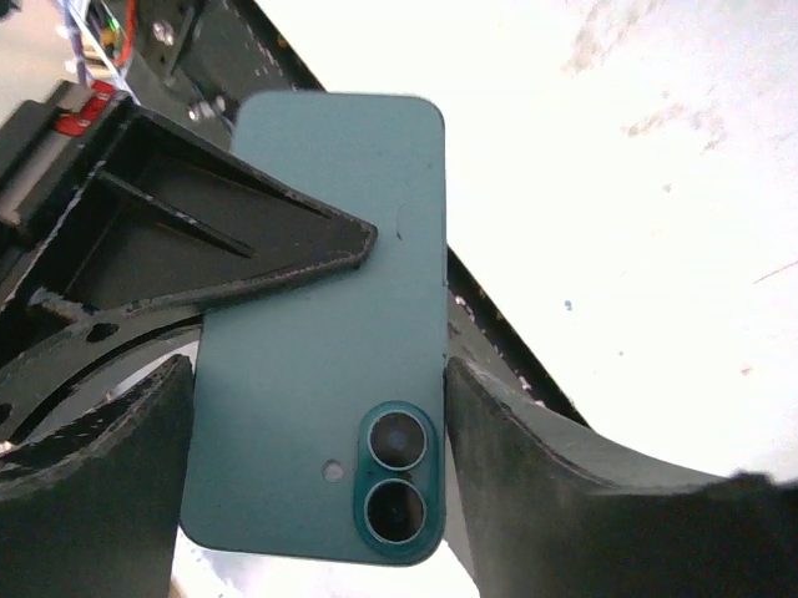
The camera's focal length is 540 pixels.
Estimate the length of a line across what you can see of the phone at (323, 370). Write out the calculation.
Real size ~ 14.1 cm
Edge pixels: (309, 557), (346, 95)
Size in pixels = sqrt((346 - 309)**2 + (557 - 95)**2) = 463 px
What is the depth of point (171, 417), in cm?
12.2
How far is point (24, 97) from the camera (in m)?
0.54
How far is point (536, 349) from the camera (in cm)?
26.9
